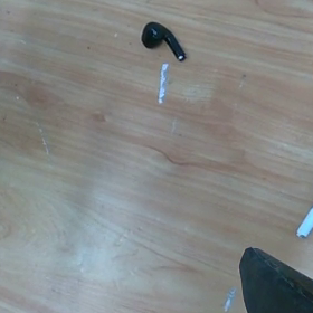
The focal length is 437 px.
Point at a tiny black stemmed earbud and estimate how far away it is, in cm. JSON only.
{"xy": [153, 35], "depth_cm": 27.6}
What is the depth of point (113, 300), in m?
0.282
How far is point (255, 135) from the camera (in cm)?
26.5
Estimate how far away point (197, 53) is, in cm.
27.7
